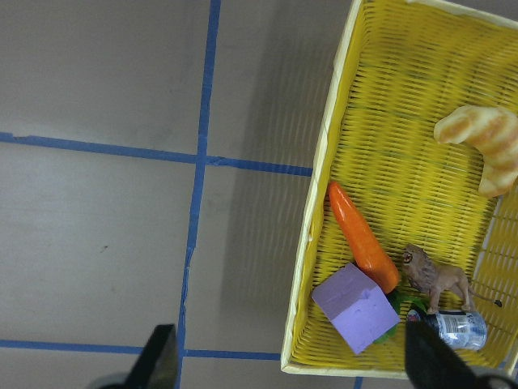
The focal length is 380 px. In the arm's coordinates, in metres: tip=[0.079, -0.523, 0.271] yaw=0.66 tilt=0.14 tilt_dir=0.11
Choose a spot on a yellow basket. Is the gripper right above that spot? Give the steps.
Yellow basket: at (414, 61)
Where the gripper would land: (244, 206)
Gap right in the picture ≈ 0.185 m
Gap up in the picture ≈ 0.152 m
Picture right, in the arm's axes = (cos(yaw), sin(yaw)) = (cos(0.66), sin(0.66)) = (0.790, 0.613)
Picture up, in the arm's axes = (-sin(yaw), cos(yaw)) = (-0.613, 0.790)
Move = gap right × picture right + gap up × picture up = 0.185 × (0.790, 0.613) + 0.152 × (-0.613, 0.790) = (0.053, 0.233) m
Target = tip + move = (0.079, -0.523) + (0.053, 0.233) = (0.132, -0.290) m
Length of the move = √(0.053² + 0.233²) = 0.239 m
Lined up (within 0.02 m)? 0.239 ≥ 0.02, so no
